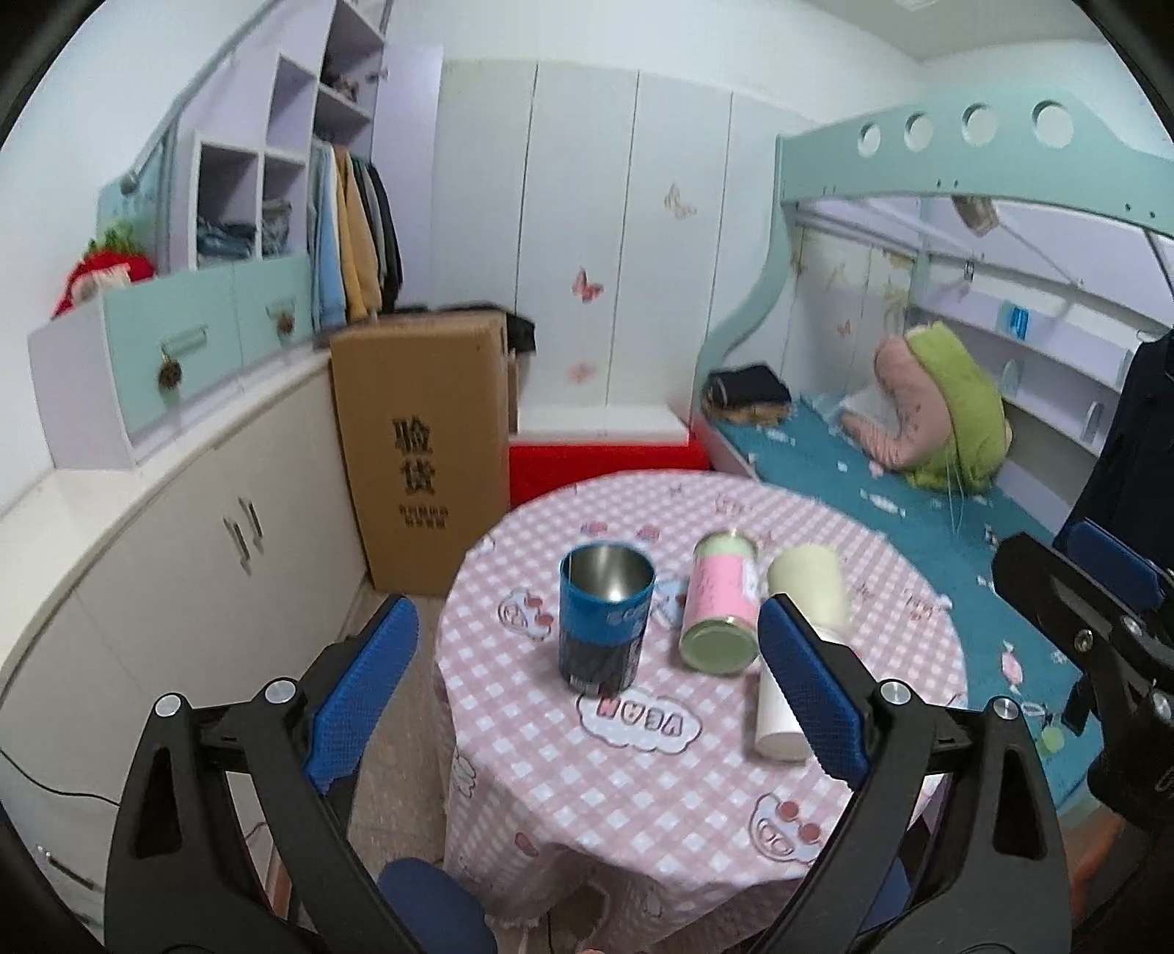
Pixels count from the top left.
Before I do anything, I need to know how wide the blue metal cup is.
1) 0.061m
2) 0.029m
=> 1)
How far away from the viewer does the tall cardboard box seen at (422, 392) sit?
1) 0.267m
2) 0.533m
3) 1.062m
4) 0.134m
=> 3)
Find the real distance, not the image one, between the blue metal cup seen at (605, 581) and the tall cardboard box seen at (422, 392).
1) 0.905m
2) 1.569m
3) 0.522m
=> 1)
